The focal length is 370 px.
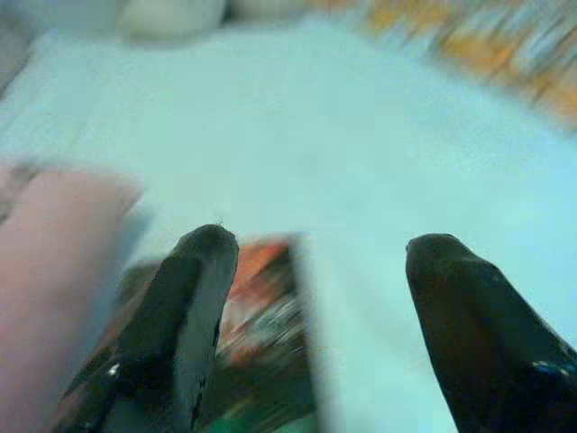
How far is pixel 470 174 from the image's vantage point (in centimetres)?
42.1

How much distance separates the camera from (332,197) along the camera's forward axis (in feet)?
1.310

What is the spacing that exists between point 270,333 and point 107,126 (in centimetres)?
45.6

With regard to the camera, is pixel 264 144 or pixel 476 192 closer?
pixel 476 192

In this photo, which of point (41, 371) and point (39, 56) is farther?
point (39, 56)

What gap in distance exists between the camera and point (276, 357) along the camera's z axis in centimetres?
25.2

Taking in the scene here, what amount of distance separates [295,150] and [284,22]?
0.646 m

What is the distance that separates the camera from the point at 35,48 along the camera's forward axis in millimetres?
887

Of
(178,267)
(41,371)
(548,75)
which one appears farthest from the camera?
(548,75)

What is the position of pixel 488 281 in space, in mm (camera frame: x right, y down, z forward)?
(37, 12, 71)

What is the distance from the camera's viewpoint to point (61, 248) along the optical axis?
0.805 ft

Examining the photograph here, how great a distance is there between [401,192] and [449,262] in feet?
1.084

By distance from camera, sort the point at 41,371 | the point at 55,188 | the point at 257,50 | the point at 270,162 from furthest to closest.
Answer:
1. the point at 257,50
2. the point at 270,162
3. the point at 55,188
4. the point at 41,371

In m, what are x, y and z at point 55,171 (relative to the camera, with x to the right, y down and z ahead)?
(-0.183, -0.035, 0.281)

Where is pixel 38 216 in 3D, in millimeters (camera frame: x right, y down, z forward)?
(-171, -1, 246)

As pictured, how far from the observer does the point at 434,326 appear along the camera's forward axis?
0.085 m

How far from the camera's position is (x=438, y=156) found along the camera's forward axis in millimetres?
453

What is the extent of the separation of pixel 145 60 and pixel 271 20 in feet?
1.185

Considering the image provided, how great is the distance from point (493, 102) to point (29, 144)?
688mm

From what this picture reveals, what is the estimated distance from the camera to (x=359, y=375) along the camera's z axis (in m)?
0.246

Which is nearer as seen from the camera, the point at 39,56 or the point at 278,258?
the point at 278,258

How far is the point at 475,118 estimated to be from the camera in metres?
0.522

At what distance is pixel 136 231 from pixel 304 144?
0.237 meters
